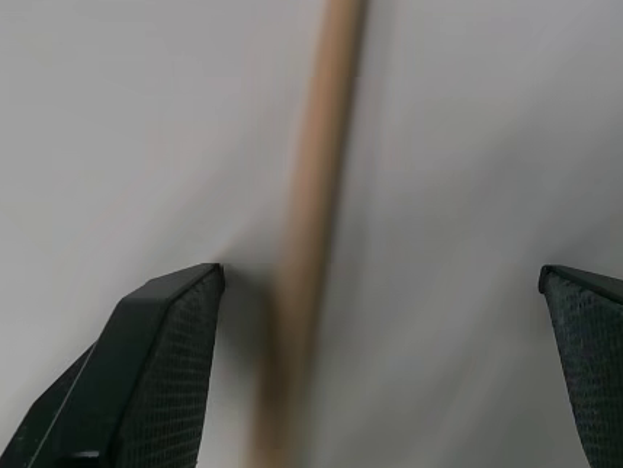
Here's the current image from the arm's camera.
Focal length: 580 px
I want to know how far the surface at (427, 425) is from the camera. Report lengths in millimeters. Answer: 98 mm
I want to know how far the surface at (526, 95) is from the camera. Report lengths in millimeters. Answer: 106 mm
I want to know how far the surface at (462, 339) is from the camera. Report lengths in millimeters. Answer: 101 mm
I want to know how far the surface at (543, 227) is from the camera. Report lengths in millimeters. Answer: 103 mm
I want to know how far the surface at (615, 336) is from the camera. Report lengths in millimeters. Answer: 76 mm
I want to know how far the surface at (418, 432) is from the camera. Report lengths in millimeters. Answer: 98 mm
